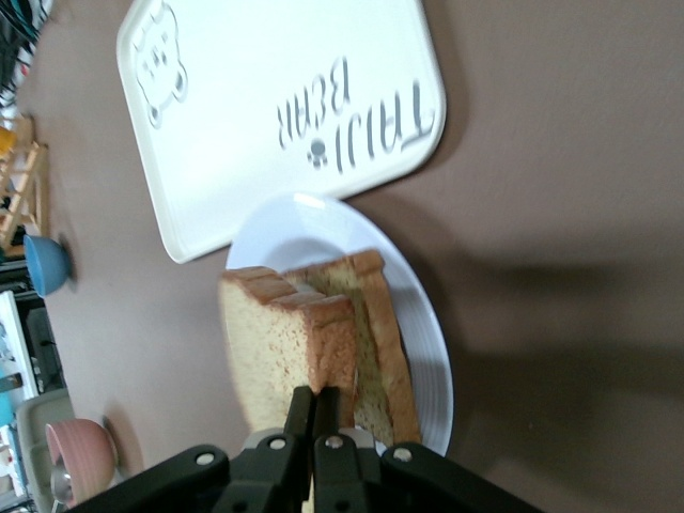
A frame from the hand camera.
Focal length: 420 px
Straight-line distance, the spot at pixel [167, 67] to the plate at [425, 321]: 15.0 inches.
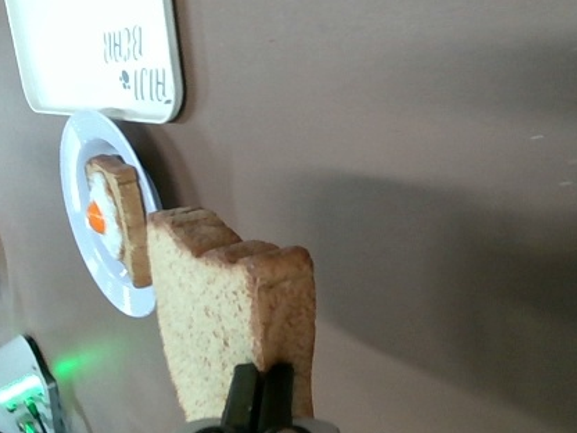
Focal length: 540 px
Straight-line distance, the spot at pixel [422, 318] to the slice at [225, 303]: 7.4 inches.
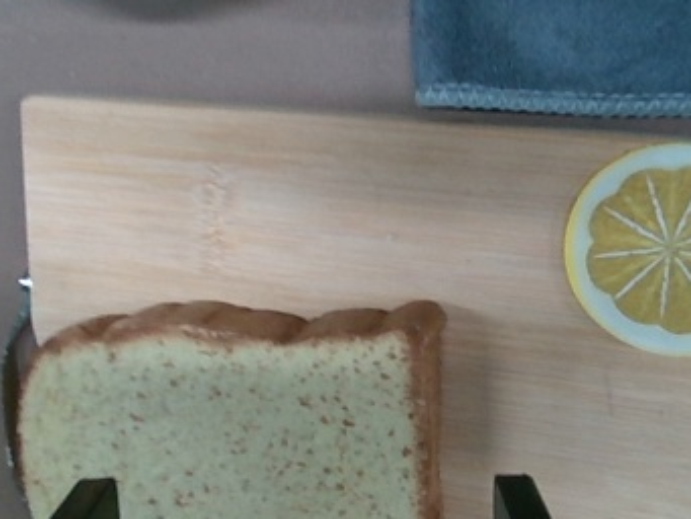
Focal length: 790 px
Straight-line distance, the spot at pixel [430, 317] to the spot at pixel [197, 303]: 3.0 inches.
